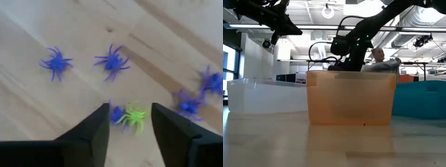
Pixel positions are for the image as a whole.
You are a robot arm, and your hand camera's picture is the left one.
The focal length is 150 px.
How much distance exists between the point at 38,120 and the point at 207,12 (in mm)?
194

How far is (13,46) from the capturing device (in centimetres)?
16.3

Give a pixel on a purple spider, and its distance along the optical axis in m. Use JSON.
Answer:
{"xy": [116, 114], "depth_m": 0.147}

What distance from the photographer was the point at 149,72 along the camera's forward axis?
13.8 cm

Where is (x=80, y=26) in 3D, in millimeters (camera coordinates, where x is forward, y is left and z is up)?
(147, 30, 55)

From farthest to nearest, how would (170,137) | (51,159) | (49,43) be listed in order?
1. (49,43)
2. (170,137)
3. (51,159)

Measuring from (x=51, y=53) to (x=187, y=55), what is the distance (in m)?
0.131

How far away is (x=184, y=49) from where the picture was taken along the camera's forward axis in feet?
0.428

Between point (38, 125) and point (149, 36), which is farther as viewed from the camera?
point (38, 125)

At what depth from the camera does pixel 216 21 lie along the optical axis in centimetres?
12.3

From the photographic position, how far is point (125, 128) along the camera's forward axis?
0.147 m

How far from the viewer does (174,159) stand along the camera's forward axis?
7.1 cm

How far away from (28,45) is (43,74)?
3.4cm

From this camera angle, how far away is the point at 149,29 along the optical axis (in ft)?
0.443

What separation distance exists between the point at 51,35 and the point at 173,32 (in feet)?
0.384

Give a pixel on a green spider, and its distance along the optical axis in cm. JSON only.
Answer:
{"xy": [133, 117], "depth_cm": 14.4}

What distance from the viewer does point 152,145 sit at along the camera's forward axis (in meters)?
0.143

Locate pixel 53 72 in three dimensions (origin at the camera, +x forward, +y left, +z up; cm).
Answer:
(15.6, 5.9, 1.2)

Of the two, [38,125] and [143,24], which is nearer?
[143,24]
